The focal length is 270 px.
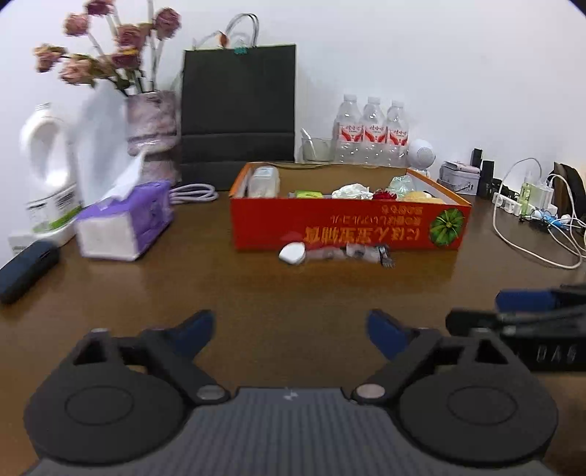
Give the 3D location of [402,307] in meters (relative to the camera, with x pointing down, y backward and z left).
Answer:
(0.060, -0.249, -0.108)

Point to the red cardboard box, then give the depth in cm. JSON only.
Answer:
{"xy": [348, 228], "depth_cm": 32.9}

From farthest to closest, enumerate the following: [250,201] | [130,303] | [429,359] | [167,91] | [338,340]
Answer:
[167,91] → [250,201] → [130,303] → [338,340] → [429,359]

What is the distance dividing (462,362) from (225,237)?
0.345 m

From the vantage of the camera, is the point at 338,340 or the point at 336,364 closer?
the point at 336,364

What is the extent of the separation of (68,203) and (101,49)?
521 millimetres

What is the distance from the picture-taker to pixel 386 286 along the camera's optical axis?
0.279 metres

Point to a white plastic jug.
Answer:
(46, 171)

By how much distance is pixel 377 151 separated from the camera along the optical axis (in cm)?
63.4

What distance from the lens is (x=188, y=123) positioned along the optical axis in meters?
0.514

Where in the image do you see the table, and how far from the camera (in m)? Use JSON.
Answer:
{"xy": [293, 293], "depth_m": 0.267}

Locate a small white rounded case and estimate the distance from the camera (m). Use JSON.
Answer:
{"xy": [292, 253], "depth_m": 0.316}

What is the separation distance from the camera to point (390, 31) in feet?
1.712

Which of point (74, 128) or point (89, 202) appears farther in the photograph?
point (89, 202)

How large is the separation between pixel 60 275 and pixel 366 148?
672mm

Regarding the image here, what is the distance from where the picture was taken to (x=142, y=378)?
0.058m

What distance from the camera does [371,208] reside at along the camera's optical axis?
316 millimetres

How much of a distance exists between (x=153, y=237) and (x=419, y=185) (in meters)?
0.465

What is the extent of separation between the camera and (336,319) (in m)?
0.235

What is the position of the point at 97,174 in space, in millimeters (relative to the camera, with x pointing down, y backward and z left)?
(-214, -651, 585)

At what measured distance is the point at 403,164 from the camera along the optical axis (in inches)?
25.96

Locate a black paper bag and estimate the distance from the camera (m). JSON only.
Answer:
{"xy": [238, 106], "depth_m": 0.513}

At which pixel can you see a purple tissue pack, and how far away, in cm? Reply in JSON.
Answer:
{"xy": [126, 223], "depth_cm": 28.4}
